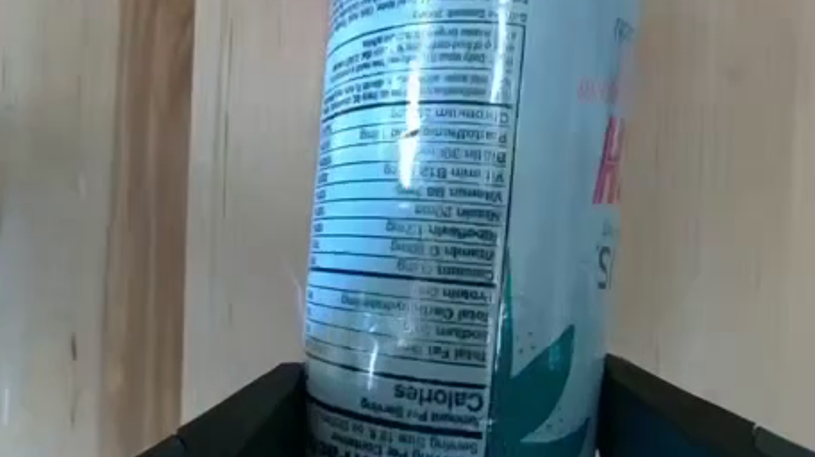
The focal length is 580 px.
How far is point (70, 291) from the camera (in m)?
0.13
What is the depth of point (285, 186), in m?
0.13
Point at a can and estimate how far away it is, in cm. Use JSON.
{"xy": [460, 254], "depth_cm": 8.1}
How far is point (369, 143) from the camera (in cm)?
8.4
